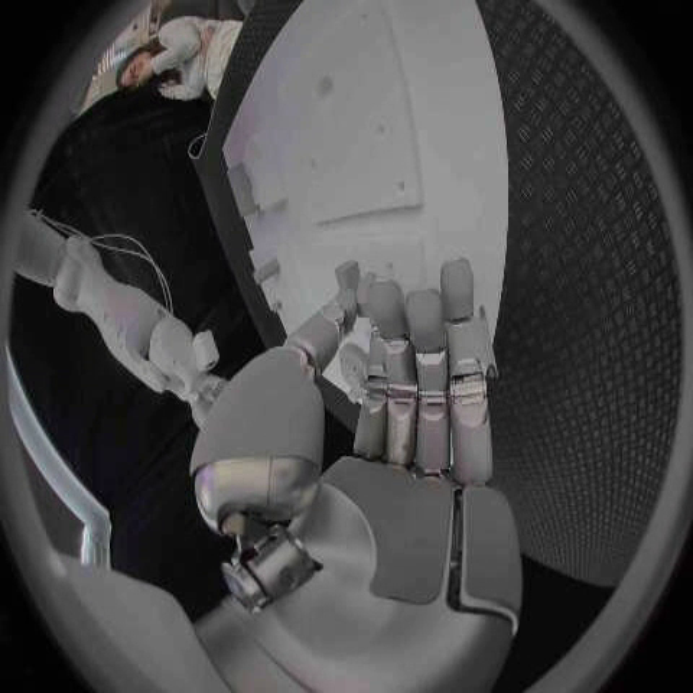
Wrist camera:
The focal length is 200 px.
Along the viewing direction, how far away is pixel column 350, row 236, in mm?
158 millimetres
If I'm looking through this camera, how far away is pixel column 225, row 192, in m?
0.326 metres
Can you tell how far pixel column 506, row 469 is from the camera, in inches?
5.8 inches
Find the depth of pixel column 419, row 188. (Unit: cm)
9.8 centimetres
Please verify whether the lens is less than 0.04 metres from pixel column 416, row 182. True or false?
false
